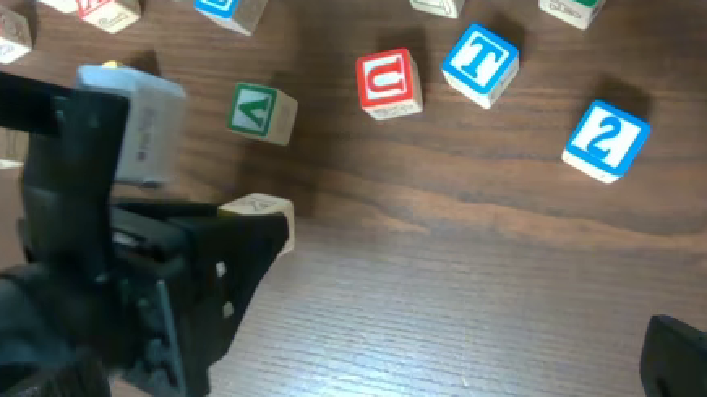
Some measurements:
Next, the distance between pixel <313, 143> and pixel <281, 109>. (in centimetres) 3.0
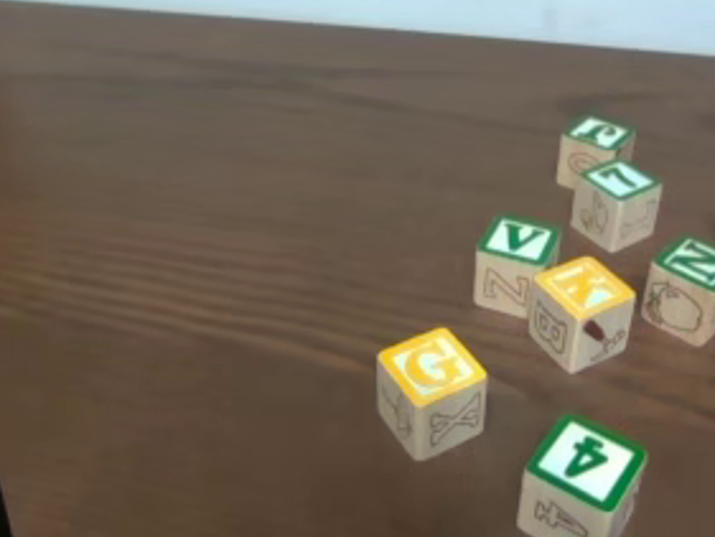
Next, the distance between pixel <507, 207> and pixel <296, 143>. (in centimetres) 13.5
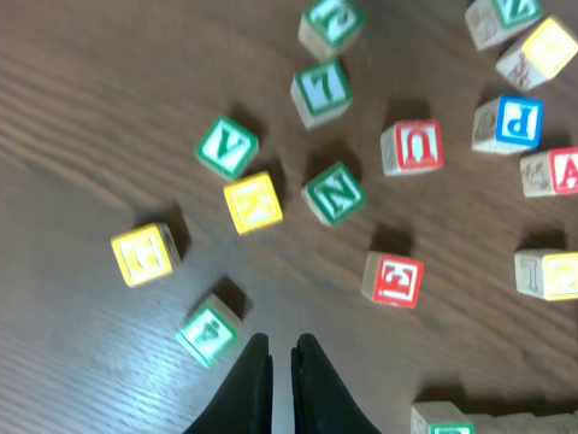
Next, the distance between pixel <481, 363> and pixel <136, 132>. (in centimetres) 29.6
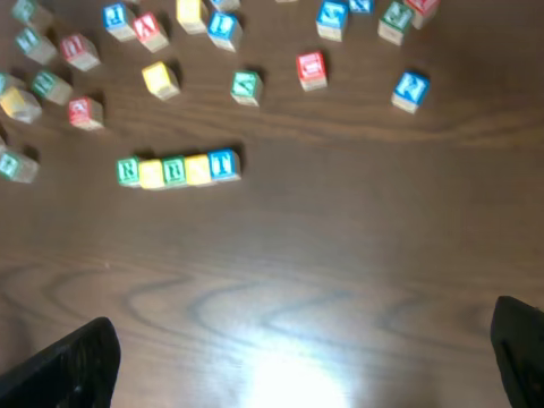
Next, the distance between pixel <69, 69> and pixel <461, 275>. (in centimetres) 58.3
